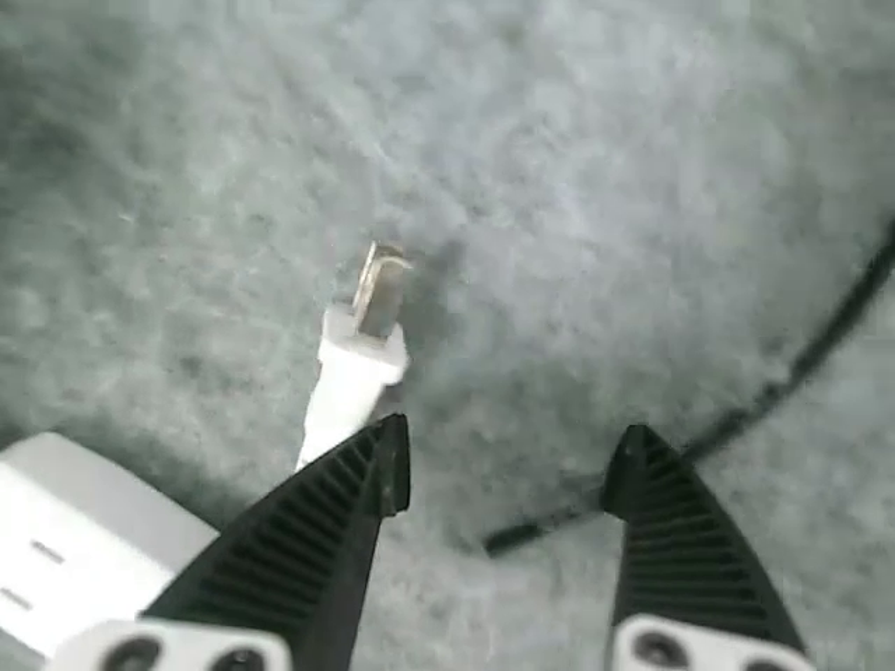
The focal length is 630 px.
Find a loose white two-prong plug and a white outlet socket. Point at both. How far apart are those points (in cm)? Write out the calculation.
Loose white two-prong plug: pixel (362, 351), depth ≈ 11.6 cm
White outlet socket: pixel (62, 538), depth ≈ 11.3 cm
Difference across the image ≈ 6.3 cm
Depth difference = 11.6 − 11.3 = 0.3 cm
Total distance = √(difference across the image² + depth difference²) = √(6.3² + 0.3²) = 6.3 cm
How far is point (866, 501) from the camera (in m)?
0.14
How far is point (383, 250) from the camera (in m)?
0.12
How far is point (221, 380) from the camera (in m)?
0.12
